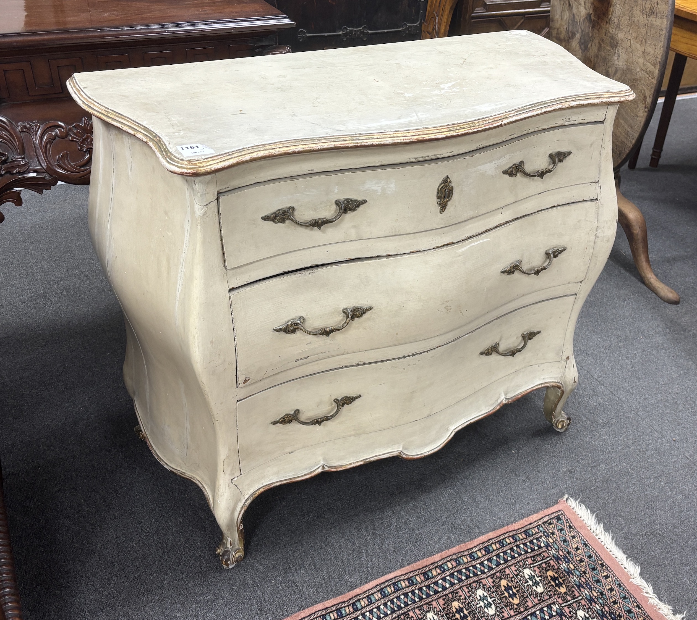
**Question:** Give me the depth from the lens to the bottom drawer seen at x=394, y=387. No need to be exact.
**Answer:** Somewhere near 189 cm.

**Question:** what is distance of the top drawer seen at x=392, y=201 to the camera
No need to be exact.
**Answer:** About 166 cm from the camera.

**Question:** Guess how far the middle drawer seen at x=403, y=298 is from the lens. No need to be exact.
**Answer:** Around 175 cm.

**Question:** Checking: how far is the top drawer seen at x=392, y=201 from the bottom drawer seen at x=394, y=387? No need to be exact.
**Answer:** Somewhere around 40 cm.

